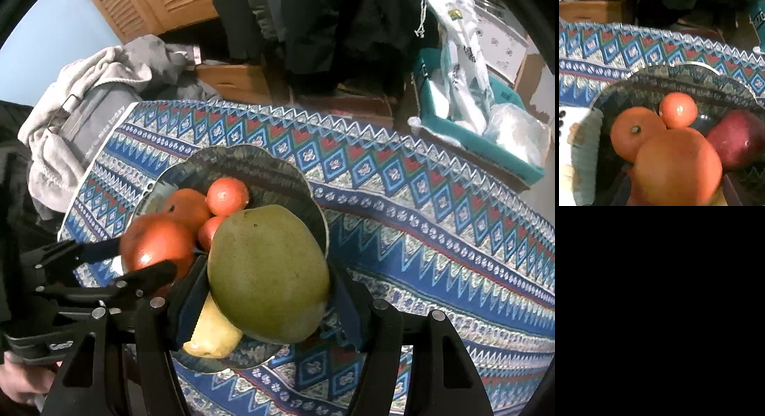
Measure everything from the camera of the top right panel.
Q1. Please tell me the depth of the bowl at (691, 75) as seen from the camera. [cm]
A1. About 21.9 cm

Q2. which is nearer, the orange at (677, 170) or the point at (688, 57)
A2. The orange at (677, 170)

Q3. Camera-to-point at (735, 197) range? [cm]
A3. About 7.8 cm

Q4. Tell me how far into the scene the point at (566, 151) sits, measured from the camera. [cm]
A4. About 18.8 cm

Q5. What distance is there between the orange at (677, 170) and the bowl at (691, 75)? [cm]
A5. About 15.0 cm

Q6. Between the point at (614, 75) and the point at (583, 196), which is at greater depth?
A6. The point at (614, 75)

